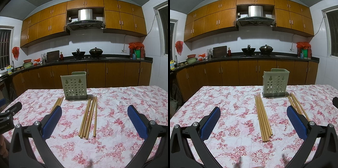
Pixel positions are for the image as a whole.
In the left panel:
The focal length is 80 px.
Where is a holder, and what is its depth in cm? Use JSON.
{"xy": [74, 85], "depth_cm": 40.8}
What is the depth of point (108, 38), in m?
1.85
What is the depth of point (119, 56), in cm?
200.5
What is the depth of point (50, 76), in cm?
157.4
